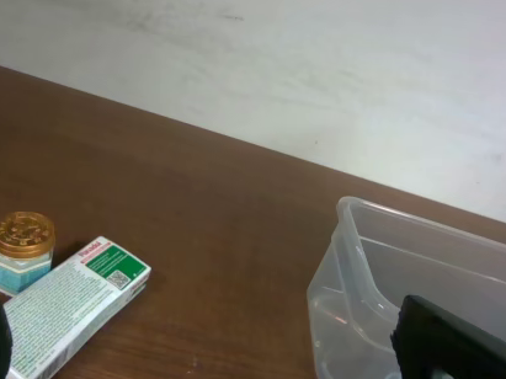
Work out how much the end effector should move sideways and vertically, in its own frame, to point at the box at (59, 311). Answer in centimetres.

Left: 9 cm, then down: 11 cm.

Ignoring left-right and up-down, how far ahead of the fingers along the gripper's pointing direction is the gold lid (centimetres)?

Approx. 15 cm.

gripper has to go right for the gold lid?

No.

